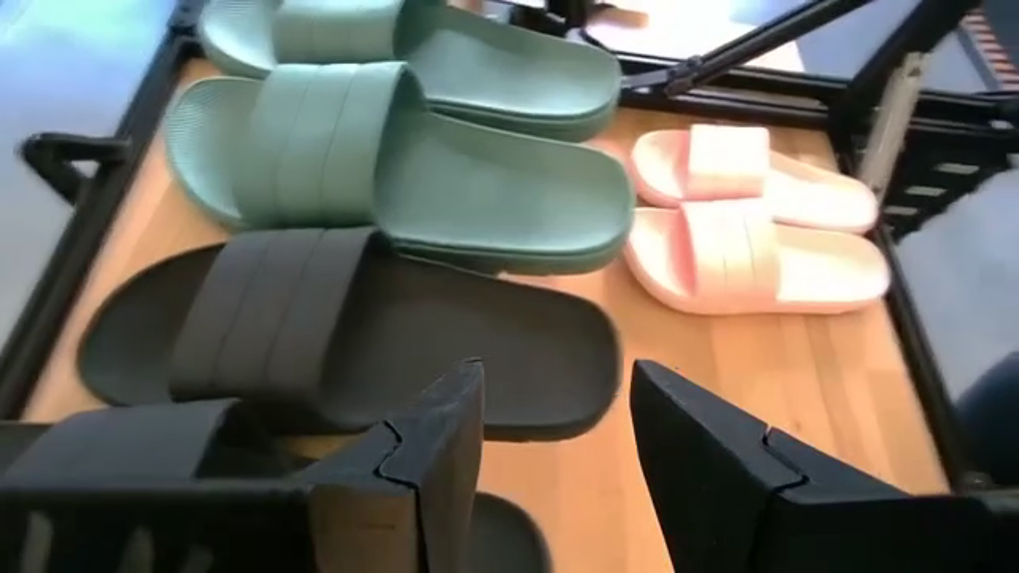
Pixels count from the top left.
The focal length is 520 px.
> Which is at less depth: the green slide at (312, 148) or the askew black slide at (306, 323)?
the askew black slide
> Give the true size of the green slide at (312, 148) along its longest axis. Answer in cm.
26.6 centimetres
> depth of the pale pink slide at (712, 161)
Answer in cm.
49.1 centimetres
